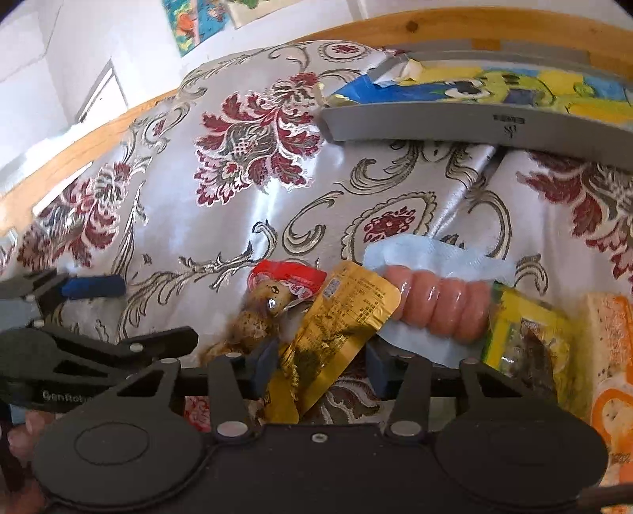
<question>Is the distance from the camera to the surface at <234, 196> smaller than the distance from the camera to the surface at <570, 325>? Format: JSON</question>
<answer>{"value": false}</answer>
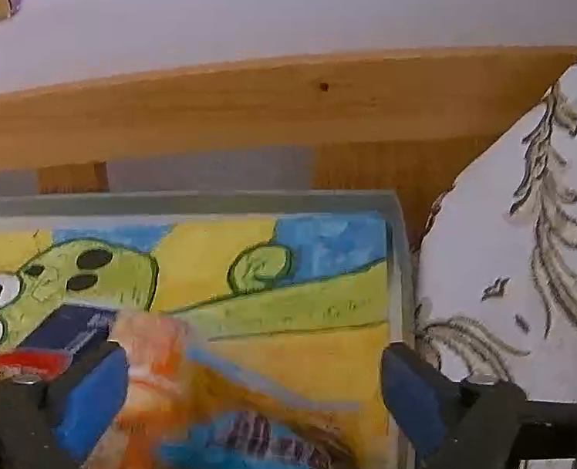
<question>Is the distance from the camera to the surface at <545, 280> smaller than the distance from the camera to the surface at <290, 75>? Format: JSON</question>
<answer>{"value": true}</answer>
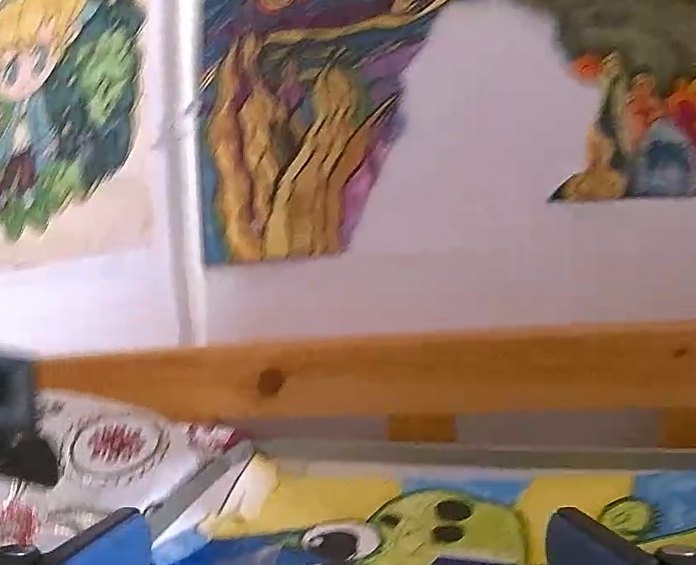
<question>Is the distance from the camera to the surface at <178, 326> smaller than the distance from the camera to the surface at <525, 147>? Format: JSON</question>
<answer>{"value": false}</answer>
